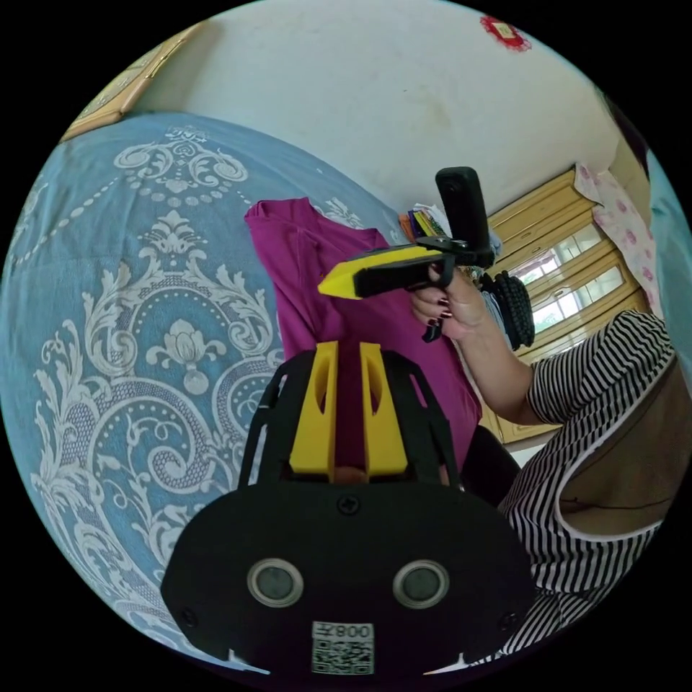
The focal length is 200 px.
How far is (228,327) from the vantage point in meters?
0.276

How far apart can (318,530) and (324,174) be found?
48.39 inches

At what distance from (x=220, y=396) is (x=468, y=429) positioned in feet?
2.987

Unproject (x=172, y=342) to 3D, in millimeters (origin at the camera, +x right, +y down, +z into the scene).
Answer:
(-235, -13, 209)

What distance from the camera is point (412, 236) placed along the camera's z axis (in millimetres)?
1368

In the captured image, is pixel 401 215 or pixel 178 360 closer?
pixel 178 360

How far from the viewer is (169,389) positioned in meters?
0.188

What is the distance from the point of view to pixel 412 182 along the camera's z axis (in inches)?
50.74

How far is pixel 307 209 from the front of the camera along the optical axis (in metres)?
0.505

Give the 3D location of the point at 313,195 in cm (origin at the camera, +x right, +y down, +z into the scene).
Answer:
(-13.6, -60.2, 63.7)

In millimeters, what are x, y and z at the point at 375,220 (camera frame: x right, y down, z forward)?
(149, -767, 1027)

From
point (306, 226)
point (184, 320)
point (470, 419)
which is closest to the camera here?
point (184, 320)

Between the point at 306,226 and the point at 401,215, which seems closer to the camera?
the point at 306,226

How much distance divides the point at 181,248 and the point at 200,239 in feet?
0.149

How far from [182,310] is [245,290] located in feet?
0.383

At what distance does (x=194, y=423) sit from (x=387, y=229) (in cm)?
130.9

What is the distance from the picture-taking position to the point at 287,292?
0.365 metres

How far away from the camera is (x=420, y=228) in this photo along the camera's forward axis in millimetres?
1316

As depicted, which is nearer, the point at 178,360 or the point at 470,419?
the point at 178,360

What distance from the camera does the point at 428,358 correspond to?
71.3 cm

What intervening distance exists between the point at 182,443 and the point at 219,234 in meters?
0.370

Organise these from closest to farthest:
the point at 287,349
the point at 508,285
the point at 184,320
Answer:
1. the point at 184,320
2. the point at 287,349
3. the point at 508,285

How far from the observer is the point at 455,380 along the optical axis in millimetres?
838
